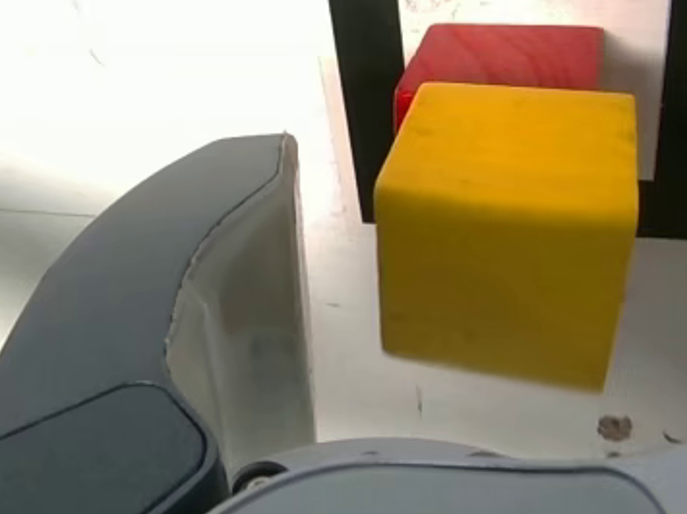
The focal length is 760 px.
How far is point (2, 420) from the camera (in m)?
0.075
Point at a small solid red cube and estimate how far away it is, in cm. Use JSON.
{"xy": [484, 55], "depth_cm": 17.1}
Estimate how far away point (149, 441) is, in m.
0.070
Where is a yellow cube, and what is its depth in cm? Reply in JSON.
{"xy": [463, 205], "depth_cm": 11.9}
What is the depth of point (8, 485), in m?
0.068
